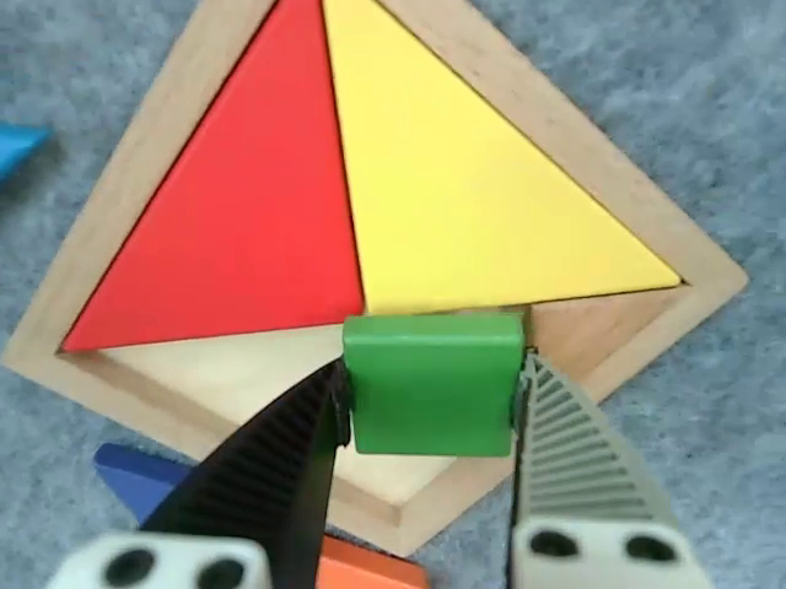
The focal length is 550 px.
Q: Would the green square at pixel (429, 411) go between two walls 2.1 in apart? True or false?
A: true
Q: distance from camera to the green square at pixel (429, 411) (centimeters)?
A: Around 12.5 cm.
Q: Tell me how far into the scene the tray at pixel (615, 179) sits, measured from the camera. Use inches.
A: The camera is 4.3 in from the tray at pixel (615, 179).
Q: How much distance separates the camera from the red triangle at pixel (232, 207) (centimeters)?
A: The depth is 11.0 cm.
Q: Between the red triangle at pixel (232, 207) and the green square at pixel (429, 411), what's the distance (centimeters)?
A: About 6.1 cm, straight-line.
